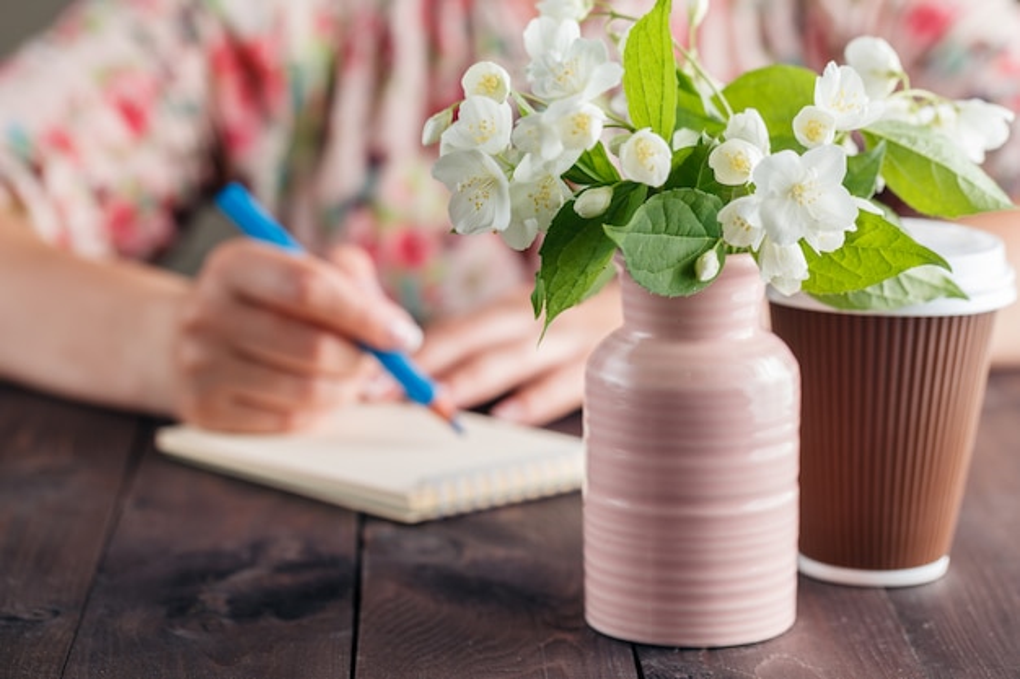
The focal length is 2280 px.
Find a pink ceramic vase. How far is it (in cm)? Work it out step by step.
Location: (691, 469)
Opposite edges: (688, 645), (727, 258)
Span in the image = sqrt((727 - 688)**2 + (645 - 258)**2) = 389 px
Actual span ~ 12.6 cm
Distance from the camera = focal length * actual span / span in the image = 2280 * 12.6 / 389 = 73.9 cm
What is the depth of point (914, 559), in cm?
79.9
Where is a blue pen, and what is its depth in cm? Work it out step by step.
Location: (285, 241)
Opposite edges: (224, 189), (458, 430)
Span in the image = sqrt((458 - 224)**2 + (430 - 189)**2) = 336 px
Actual span ~ 15.0 cm
Distance from the camera = focal length * actual span / span in the image = 2280 * 15.0 / 336 = 101.8 cm
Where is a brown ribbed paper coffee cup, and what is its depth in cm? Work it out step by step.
Location: (888, 422)
Opposite edges: (852, 582), (940, 223)
Span in the image = sqrt((940 - 852)**2 + (582 - 223)**2) = 370 px
Actual span ~ 12.7 cm
Distance from the camera = focal length * actual span / span in the image = 2280 * 12.7 / 370 = 78.3 cm
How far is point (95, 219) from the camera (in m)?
1.33
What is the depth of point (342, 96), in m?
1.39
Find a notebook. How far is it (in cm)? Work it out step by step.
Location: (395, 459)
Opposite edges: (157, 446), (580, 469)
Span in the image = sqrt((580 - 157)**2 + (469 - 446)**2) = 424 px
Actual span ~ 17.7 cm
Distance from the camera = focal length * actual span / span in the image = 2280 * 17.7 / 424 = 95.2 cm
